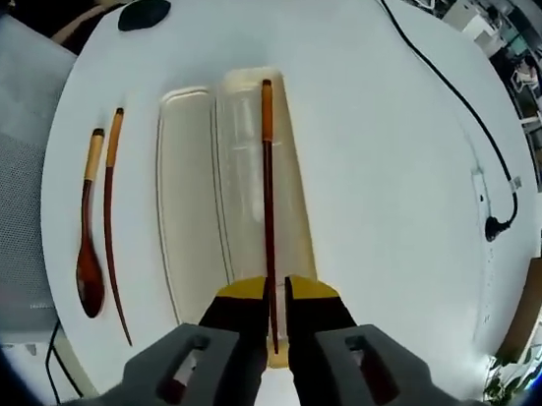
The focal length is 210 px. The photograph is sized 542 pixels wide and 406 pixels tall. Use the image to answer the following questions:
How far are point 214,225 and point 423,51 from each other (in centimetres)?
41.3

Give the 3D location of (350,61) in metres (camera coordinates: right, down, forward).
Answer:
(0.093, -0.162, 0.187)

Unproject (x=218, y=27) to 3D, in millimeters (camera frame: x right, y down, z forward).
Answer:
(-66, -214, 182)

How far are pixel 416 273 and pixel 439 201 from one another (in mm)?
83

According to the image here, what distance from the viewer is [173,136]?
0.16m

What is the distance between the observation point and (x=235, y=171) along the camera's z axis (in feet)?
0.52

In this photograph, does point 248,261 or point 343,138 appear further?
point 343,138

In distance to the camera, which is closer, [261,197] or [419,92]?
[261,197]

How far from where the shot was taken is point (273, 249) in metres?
0.15

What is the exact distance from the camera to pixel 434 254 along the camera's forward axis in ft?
0.54

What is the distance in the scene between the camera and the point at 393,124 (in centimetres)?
18.0

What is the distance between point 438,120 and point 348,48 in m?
0.15

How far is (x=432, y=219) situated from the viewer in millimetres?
170

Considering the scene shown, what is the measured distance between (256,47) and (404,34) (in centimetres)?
26.8

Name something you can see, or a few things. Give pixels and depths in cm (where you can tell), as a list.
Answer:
- wooden spoon (89, 240)
- beige cutlery case (249, 150): 15.9 cm
- black mouse (143, 14)
- black cable (459, 98)

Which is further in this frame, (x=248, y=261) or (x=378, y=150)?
(x=378, y=150)

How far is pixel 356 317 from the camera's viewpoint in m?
0.15

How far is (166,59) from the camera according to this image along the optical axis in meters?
0.17
